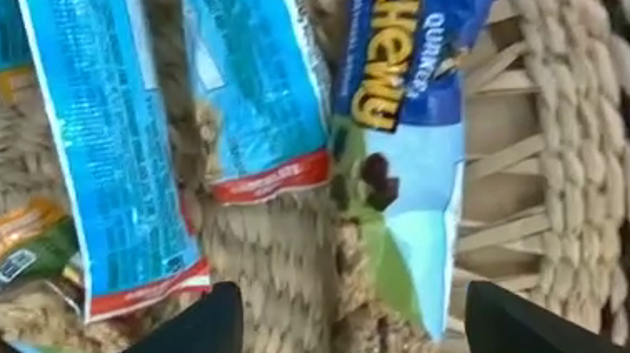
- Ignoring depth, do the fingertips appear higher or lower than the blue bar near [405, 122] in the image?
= lower
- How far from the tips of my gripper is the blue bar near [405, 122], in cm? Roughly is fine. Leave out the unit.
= 4
